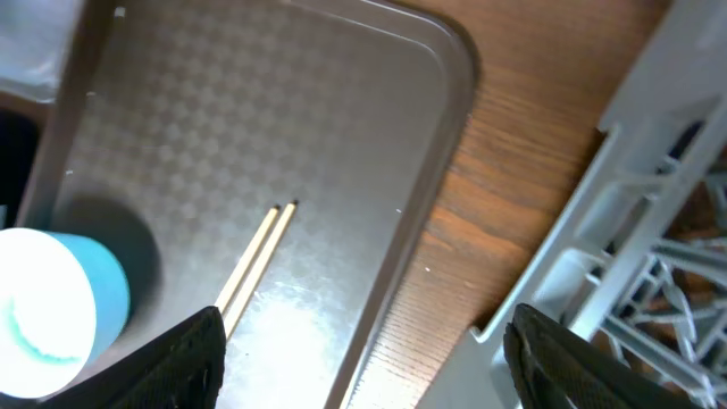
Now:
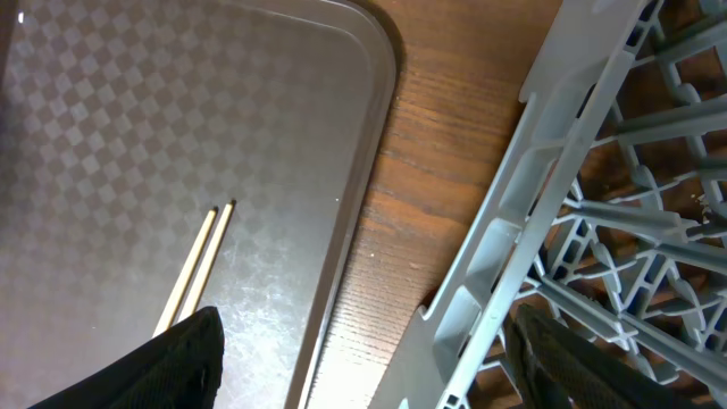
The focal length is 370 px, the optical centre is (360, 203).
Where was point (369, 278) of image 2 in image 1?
[421, 292]
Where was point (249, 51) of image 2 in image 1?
[327, 58]
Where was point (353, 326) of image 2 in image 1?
[400, 338]
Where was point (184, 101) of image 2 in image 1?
[259, 101]
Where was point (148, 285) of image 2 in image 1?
[205, 274]
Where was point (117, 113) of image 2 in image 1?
[195, 106]
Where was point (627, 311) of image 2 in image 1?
[702, 363]
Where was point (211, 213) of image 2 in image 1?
[273, 210]
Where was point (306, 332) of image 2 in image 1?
[353, 338]
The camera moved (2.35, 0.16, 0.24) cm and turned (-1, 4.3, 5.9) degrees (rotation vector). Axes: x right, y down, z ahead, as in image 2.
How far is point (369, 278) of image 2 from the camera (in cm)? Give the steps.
In image 1: (421, 292)
Lens distortion: small
With the camera's turn undone = (421, 292) rotated by (1, -4.3, -5.9) degrees = (401, 279)
Shift in x = 401 − 369 = 32 px
Pixels from centre = 401 − 360 = 41 px
Depth = (focal length × move right − pixels from centre × move ahead) ÷ shift = (370 × 2.35 − 41 × 0.24) ÷ 32 = (869.5 − 9.84) ÷ 32 = 859.66 ÷ 32 = 26.9 cm
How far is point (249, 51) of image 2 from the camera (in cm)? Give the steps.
In image 1: (327, 58)
Lens distortion: small
With the camera's turn undone = (327, 58) rotated by (1, -4.3, -5.9) degrees = (283, 55)
Shift in x = 283 − 249 = 34 px
Pixels from centre = 283 − 360 = -77 px
Depth = (focal length × move right − pixels from centre × move ahead) ÷ shift = (370 × 2.35 − (-77) × 0.24) ÷ 34 = (869.5 − (-18.48)) ÷ 34 = 887.98 ÷ 34 = 26.1 cm
